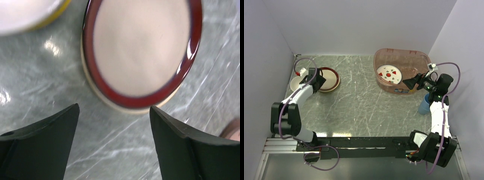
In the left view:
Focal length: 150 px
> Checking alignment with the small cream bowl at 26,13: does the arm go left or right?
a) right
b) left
b
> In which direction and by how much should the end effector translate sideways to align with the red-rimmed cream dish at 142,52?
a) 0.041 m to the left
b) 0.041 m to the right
b
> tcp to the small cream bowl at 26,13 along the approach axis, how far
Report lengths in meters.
0.006 m
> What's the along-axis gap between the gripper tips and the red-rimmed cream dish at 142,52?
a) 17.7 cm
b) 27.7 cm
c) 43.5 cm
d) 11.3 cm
d
